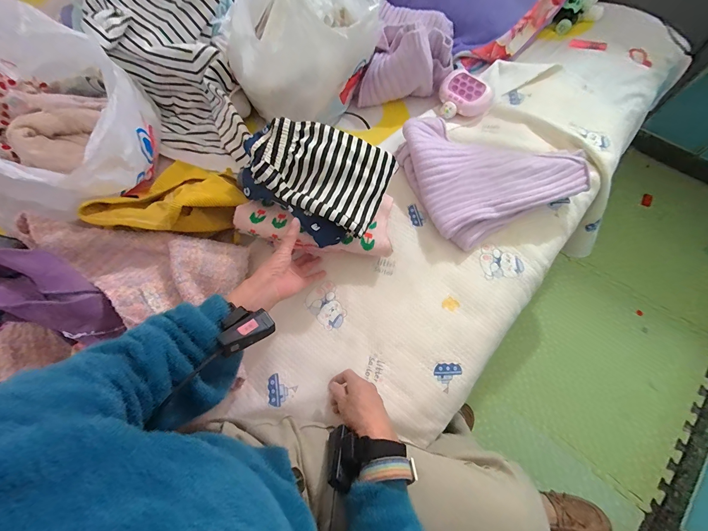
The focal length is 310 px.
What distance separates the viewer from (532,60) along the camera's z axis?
71.2cm

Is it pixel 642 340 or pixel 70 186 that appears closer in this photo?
pixel 70 186

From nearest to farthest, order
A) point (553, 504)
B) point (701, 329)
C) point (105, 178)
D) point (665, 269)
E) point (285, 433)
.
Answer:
point (285, 433) → point (105, 178) → point (553, 504) → point (701, 329) → point (665, 269)

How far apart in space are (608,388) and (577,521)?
1.493ft

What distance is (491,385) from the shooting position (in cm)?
99.1

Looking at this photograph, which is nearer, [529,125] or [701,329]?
[529,125]

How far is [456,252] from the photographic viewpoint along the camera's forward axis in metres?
0.587

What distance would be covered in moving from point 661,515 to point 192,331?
3.964 ft

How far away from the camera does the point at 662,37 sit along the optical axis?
702 millimetres

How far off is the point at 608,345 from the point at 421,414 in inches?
31.82

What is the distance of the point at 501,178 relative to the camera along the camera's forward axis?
0.579 meters

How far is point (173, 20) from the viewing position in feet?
2.012

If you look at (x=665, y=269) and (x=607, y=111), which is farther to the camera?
(x=665, y=269)

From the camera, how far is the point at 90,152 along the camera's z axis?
0.426m

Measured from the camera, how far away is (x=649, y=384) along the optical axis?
919mm

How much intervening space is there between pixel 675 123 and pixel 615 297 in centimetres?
63.1

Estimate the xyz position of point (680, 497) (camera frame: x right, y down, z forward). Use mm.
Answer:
(830, 590, 789)

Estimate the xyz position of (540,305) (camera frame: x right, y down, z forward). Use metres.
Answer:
(0.621, 0.134, 1.034)

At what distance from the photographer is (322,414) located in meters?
0.504

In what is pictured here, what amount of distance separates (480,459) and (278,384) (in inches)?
12.82

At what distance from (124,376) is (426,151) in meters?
0.572

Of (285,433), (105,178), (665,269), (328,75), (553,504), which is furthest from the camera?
(665,269)

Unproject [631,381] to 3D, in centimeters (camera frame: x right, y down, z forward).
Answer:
(83.3, 34.7, 93.1)
